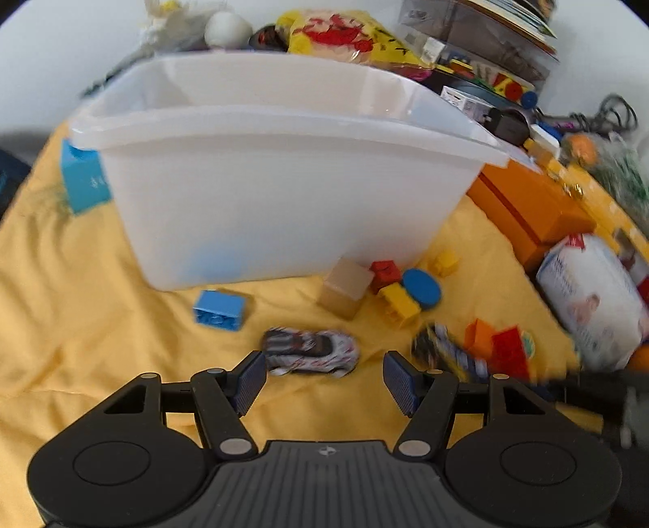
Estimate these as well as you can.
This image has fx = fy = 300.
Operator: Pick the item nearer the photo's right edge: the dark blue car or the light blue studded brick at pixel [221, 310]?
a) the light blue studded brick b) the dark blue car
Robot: b)
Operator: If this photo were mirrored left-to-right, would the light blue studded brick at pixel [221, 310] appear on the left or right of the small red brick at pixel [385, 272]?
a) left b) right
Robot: b)
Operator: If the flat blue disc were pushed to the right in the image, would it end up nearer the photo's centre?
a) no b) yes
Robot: a)
